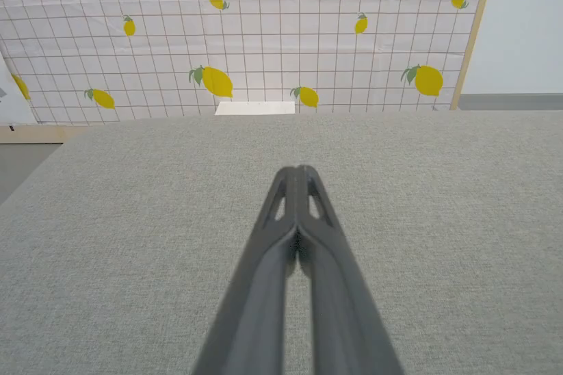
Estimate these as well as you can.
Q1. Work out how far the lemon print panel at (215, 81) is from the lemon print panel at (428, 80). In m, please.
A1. approx. 0.589 m

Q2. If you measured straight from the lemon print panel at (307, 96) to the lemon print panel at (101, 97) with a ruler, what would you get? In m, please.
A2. approx. 0.599 m

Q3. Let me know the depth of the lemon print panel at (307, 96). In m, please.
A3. approx. 0.951 m

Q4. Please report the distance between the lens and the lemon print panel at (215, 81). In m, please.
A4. approx. 0.929 m

